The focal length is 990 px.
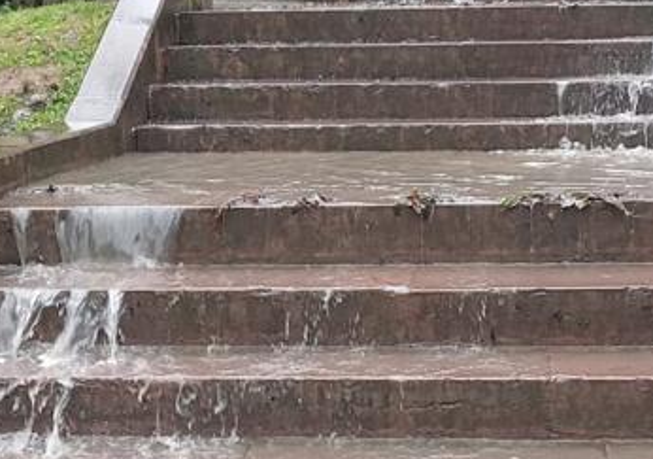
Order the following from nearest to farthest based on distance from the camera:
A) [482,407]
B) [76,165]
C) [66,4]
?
[482,407], [76,165], [66,4]

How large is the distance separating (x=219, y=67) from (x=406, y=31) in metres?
1.46

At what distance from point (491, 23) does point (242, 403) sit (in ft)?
14.7

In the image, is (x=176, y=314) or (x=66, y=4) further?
(x=66, y=4)

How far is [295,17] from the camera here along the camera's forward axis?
747 centimetres

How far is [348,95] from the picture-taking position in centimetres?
672

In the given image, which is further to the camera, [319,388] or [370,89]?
[370,89]

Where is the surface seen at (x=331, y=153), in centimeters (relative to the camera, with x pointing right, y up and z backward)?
(3, 48, -628)

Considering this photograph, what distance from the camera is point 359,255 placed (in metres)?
4.47

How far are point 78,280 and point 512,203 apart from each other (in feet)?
6.37

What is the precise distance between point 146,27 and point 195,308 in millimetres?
3539

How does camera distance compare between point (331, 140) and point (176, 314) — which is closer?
point (176, 314)

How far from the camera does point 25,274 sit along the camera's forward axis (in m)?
4.53

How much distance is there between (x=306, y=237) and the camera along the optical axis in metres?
4.49

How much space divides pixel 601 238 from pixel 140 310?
202cm

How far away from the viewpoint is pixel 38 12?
336 inches

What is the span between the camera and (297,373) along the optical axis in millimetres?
3825

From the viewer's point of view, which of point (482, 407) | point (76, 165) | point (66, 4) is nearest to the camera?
point (482, 407)

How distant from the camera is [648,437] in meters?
3.63

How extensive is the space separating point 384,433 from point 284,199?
1.33 m

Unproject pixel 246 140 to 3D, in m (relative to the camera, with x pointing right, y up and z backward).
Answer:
(-0.53, 0.58, -6.49)

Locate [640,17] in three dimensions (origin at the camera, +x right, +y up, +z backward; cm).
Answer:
(233, 157, -722)

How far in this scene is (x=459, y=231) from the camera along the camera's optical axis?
4.40 meters
